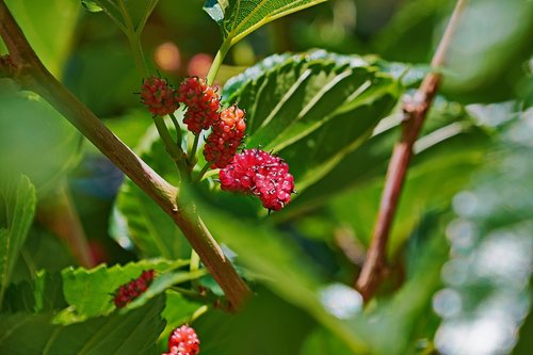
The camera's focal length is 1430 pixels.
Could you estimate how far the small red fruit at bottom at (132, 289) is from the camera? Report lengths in meters. Just the number.
Answer: 0.411
Depth comparison between the sunlit leaf at (312, 109) and the cluster of berries at (224, 140): which is farther?
Answer: sunlit leaf
How much distance separates the camera from point (181, 297)? Report lengths in meters. Just the number.
Answer: 0.430
How much extra depth does point (288, 130) have over point (216, 159)? Report lengths in meters. Just the number.
Answer: 0.075
Where along the depth axis is the red mulberry berry at (259, 178), counting from the camera? Report lengths in meters. Just the number.
Answer: 0.386
